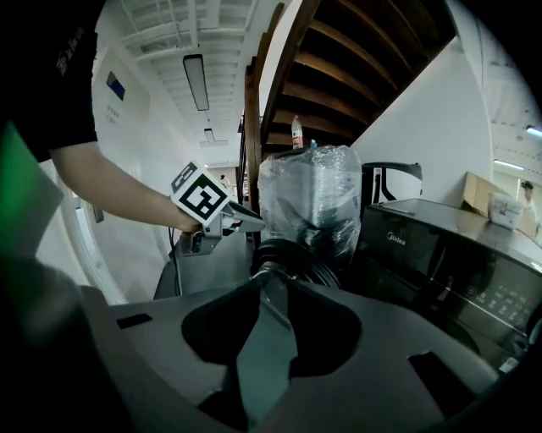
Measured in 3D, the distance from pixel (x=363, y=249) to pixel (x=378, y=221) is 0.087 metres.
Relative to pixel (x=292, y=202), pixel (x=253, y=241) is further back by 1.061 metres.
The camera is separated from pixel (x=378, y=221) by 0.261 metres.
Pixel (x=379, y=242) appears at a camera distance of 0.256 metres.
